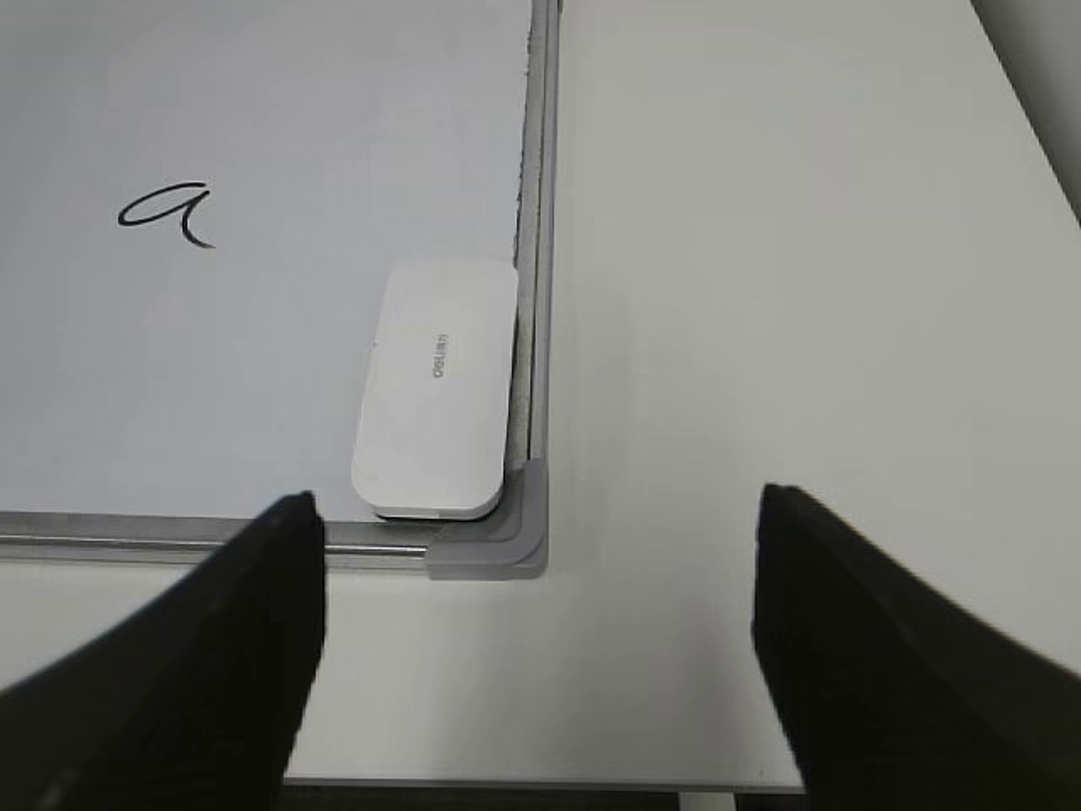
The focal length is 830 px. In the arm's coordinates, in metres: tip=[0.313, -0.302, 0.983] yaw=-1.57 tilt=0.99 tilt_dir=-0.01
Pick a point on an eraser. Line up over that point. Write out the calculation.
Eraser: pixel (434, 411)
Where the gripper would land: (519, 757)
Offset right in the image ≈ -0.035 m
Offset up in the image ≈ 0.128 m
Image right, in the arm's axes = (cos(yaw), sin(yaw)) = (cos(-1.57), sin(-1.57)) = (0.001, -1.000)
Image up, in the arm's axes = (-sin(yaw), cos(yaw)) = (1.000, 0.001)
Move = offset right × image right + offset up × image up = -0.035 × (0.001, -1.000) + 0.128 × (1.000, 0.001) = (0.128, 0.035) m
Goal = tip + move = (0.313, -0.302) + (0.128, 0.035) = (0.441, -0.267) m
Length of the move = √(0.128² + 0.035²) = 0.133 m
Lined up before moving (within 0.02 m)? 0.133 ≥ 0.02, so no
